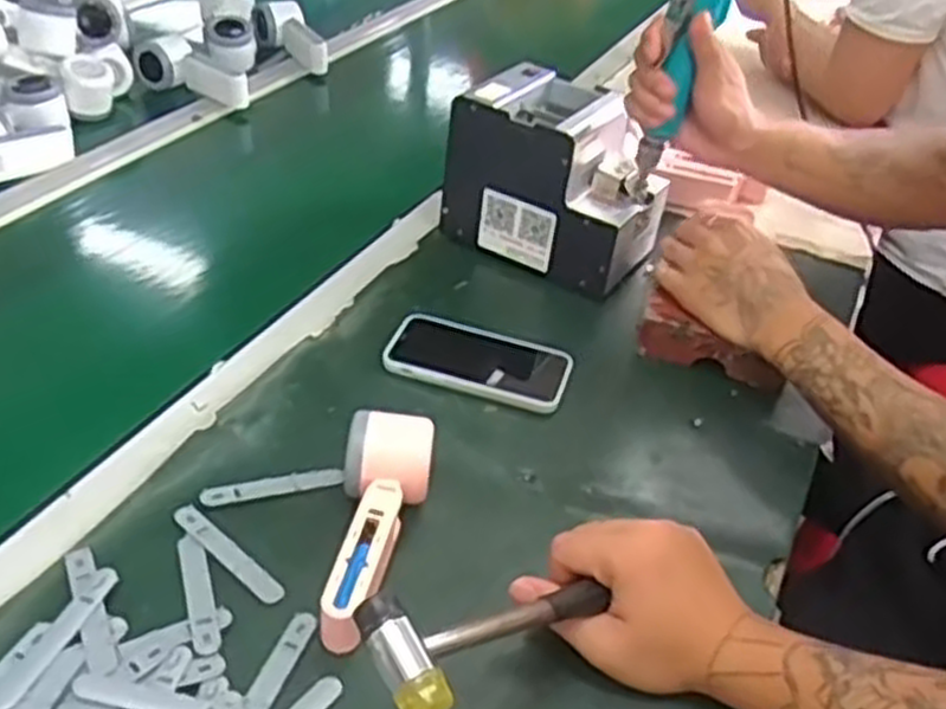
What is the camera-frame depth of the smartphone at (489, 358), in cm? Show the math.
Edges: (390, 339), (566, 386)
Physical size across the view ≈ 14.7 cm
Apparent size = sqrt((566 - 390)^2 + (386 - 339)^2) = 182 px
Focal length ≈ 920 px
Distance = focal length * physical size / apparent size = 920 * 14.7 / 182 = 74.3 cm
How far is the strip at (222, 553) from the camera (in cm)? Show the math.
Edges: (178, 508), (280, 601)
Physical size across the view ≈ 8.6 cm
Apparent size = sqrt((280 - 178)^2 + (601 - 508)^2) = 138 px
Distance = focal length * physical size / apparent size = 920 * 8.6 / 138 = 57.3 cm
